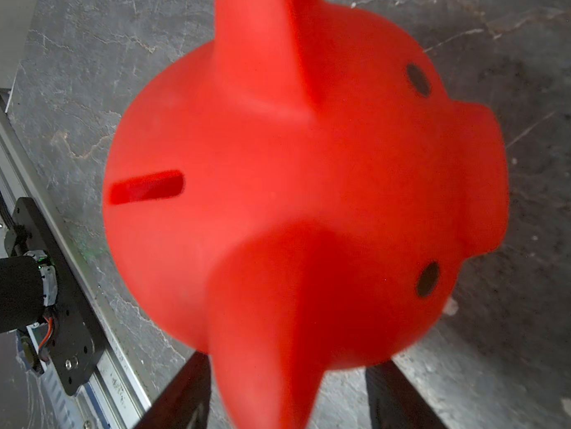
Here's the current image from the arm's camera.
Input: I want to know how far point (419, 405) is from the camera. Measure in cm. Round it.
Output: Approximately 6 cm.
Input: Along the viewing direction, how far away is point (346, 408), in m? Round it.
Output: It's 0.15 m away.
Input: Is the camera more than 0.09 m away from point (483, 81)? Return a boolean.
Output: True
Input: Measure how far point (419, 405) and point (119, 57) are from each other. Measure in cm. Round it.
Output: My estimate is 30 cm.
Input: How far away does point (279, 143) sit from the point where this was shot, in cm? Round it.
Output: It's about 6 cm away.
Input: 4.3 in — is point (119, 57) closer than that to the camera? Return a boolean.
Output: False
